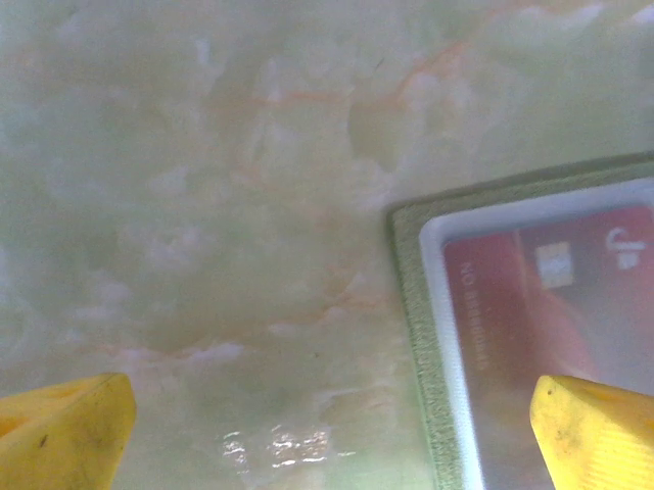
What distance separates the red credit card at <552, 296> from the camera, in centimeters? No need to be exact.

11 cm.

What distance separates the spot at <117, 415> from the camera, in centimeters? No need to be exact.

9 cm.

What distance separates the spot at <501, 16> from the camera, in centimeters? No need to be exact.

11 cm.

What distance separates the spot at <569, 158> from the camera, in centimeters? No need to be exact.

11 cm.

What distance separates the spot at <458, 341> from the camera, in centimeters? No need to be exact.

11 cm.

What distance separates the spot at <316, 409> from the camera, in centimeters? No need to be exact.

11 cm.

